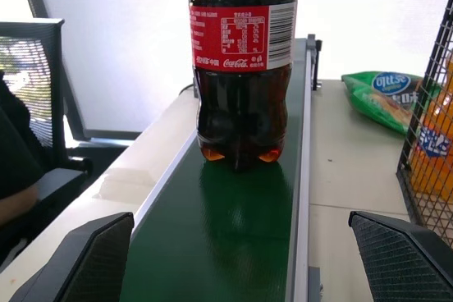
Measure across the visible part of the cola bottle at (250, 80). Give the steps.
Real size ~ 5.6 cm
Edges: (195, 80), (289, 80)
Size in pixels = 289 - 195 = 94 px
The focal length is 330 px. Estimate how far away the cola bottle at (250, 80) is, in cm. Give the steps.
Distance from the camera = focal length * real size / size in pixels = 330 * 5.6 / 94 = 19.7 cm
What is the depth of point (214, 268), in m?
0.142
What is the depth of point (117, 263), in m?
0.086
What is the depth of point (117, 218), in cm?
9.2
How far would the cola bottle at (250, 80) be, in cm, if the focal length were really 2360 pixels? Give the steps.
Distance from the camera = focal length * real size / size in pixels = 2360 * 5.6 / 94 = 140.6 cm
